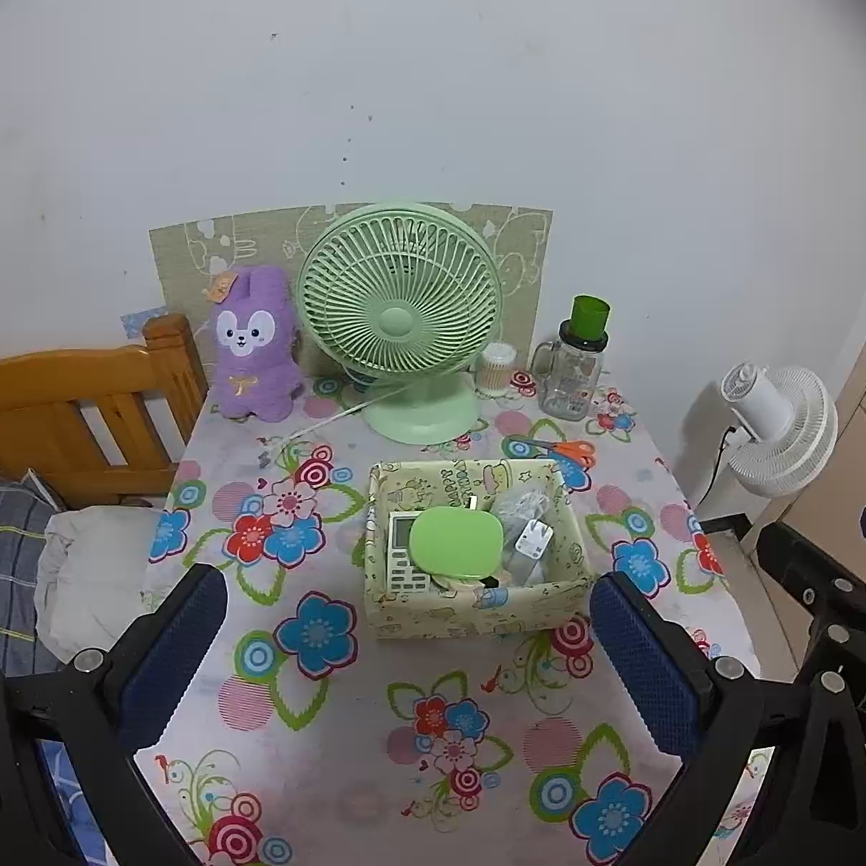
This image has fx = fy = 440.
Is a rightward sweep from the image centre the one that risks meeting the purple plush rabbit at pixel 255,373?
No
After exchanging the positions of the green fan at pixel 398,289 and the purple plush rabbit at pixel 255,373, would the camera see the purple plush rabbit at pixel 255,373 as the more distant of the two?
No
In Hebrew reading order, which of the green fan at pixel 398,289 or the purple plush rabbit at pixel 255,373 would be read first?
The green fan
